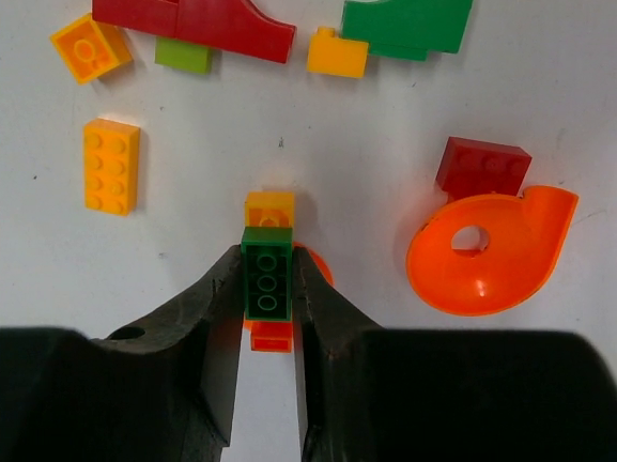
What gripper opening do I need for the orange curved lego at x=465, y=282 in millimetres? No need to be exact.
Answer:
around 49 millimetres
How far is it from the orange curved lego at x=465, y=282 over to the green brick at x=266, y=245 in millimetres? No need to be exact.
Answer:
around 73 millimetres
